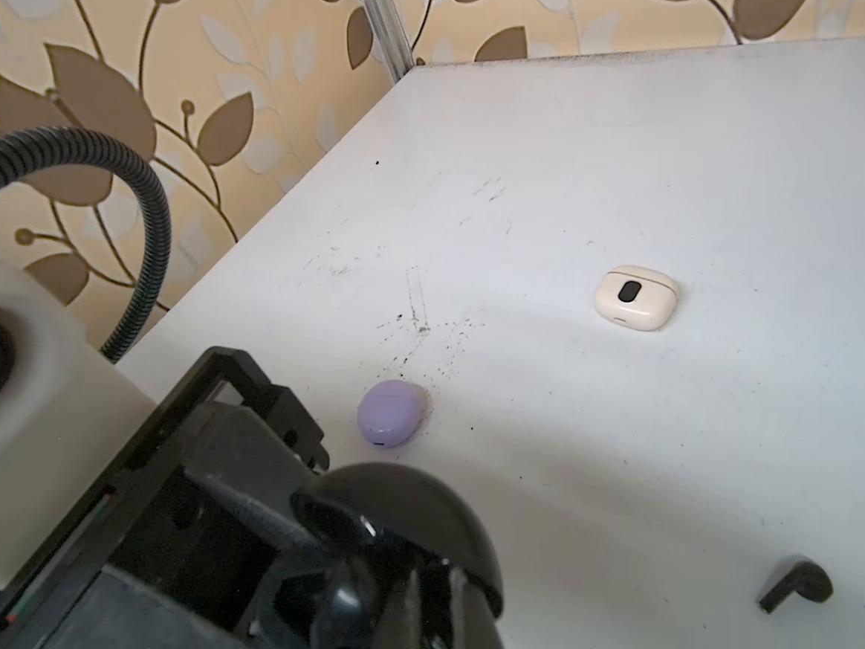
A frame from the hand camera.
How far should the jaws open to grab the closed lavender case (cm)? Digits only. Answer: 5.2
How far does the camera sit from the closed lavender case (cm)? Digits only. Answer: 36.6
